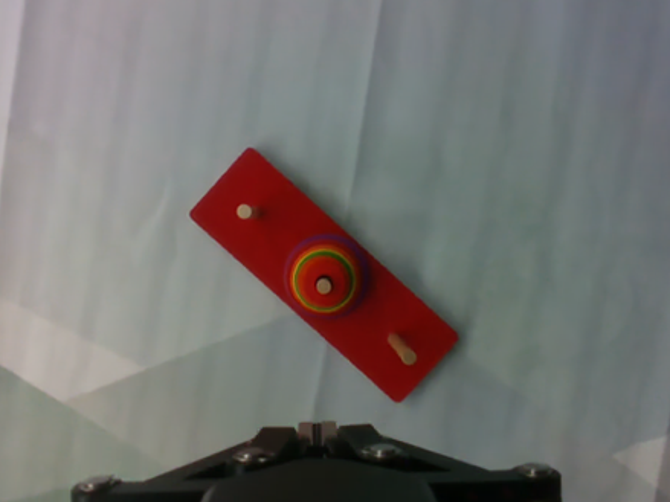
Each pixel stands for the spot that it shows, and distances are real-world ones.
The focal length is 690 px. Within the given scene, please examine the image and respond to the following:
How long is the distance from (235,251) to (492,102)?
0.608 ft

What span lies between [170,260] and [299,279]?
9.7cm

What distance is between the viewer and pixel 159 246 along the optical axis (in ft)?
1.43

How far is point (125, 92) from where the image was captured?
0.43 metres

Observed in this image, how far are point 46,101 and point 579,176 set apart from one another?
0.34 meters

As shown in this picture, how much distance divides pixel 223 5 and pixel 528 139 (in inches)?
8.19

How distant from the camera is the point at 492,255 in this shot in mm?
440

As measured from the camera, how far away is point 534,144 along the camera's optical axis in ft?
1.43

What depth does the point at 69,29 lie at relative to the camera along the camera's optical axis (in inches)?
16.74

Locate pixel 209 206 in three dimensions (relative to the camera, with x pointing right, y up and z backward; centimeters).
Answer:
(-7.7, 2.7, -42.5)

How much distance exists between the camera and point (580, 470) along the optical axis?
17.76 inches

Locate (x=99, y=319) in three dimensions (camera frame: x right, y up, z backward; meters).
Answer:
(-0.149, -0.044, -0.438)

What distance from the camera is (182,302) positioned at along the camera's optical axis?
0.44m

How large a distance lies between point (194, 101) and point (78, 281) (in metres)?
0.14

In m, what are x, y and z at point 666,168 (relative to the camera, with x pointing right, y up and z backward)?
(0.209, 0.052, -0.439)

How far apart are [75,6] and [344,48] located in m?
0.17

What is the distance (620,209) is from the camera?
1.443 feet

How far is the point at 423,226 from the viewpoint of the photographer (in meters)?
0.44
